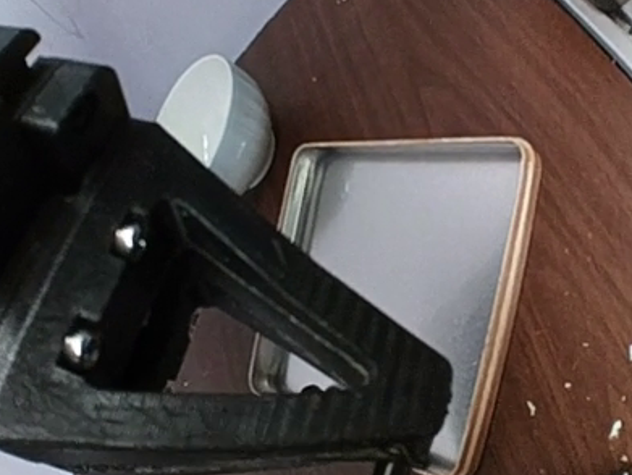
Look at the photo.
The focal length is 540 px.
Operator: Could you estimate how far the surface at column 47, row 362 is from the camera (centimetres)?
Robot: The depth is 7.7cm.
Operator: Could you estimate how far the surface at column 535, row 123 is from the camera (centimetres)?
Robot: The depth is 25.2cm.
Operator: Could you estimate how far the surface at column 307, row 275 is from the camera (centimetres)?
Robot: The depth is 10.0cm.
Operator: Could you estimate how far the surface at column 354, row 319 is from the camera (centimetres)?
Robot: The depth is 9.8cm.
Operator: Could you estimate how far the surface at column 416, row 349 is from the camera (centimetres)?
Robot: The depth is 9.8cm.
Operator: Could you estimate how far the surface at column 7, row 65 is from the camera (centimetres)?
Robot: The depth is 8.1cm.
